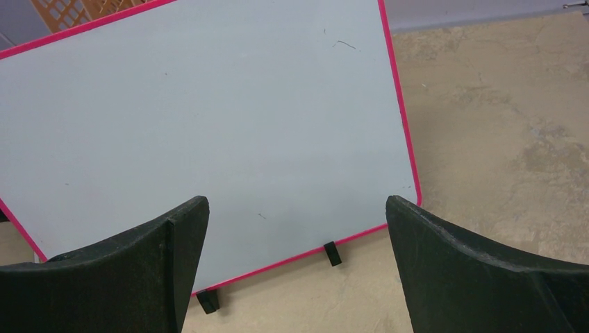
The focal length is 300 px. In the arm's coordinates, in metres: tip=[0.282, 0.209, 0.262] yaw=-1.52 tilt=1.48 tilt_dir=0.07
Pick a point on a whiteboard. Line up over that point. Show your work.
Whiteboard: at (219, 100)
Going straight down, the gripper lands at: (338, 299)
Error right in the picture ≈ -0.088 m
Error up in the picture ≈ 0.147 m
Picture right, in the arm's axes = (cos(yaw), sin(yaw)) = (cos(-1.52), sin(-1.52)) = (0.051, -0.999)
Picture up, in the arm's axes = (-sin(yaw), cos(yaw)) = (0.999, 0.051)
Move = error right · picture right + error up · picture up = -0.088 · (0.051, -0.999) + 0.147 · (0.999, 0.051) = (0.142, 0.095) m
Goal = tip + move = (0.282, 0.209) + (0.142, 0.095) = (0.424, 0.304) m
Length of the move = √(0.142² + 0.095²) = 0.171 m
Lined up before the move (within 0.02 m)? 0.171 ≥ 0.02, so no
